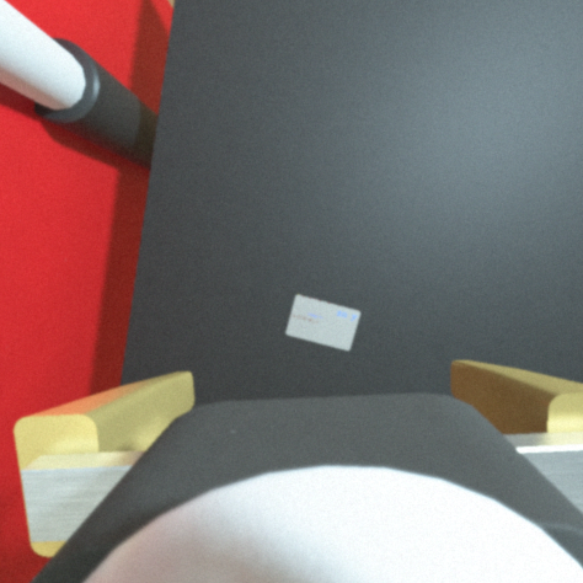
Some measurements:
[request] Does the spot at pixel 552,304 lie left or right of the jaws?
[reply] Right.
[request] Which direction and how far sideways to align the fingertips with the card?
[reply] Right 0.5 centimetres.
[request] How far should the end effector advance along its axis to be level with the card?
[reply] ~28.0 centimetres.
